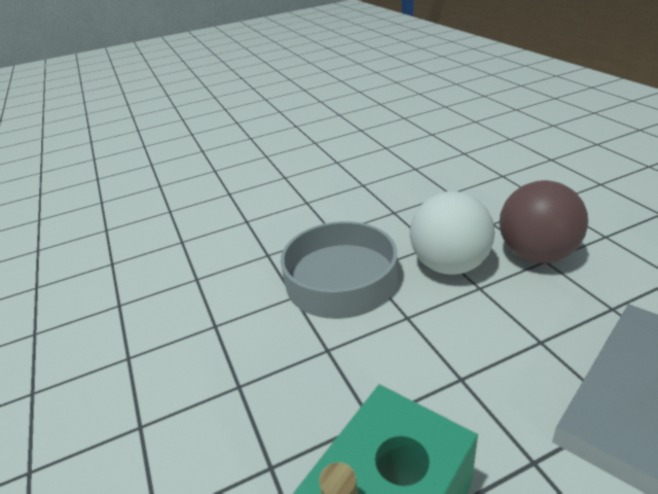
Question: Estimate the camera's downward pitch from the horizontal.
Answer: 36 degrees.

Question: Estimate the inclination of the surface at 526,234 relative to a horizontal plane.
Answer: 78 degrees.

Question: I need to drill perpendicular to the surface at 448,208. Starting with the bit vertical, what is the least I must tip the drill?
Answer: 22 degrees.

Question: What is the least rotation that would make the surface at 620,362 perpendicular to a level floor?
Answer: 90 degrees.

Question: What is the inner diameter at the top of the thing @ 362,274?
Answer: 76 mm.

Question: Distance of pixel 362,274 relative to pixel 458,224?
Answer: 78 mm.

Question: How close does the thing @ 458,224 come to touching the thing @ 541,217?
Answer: 7 mm.

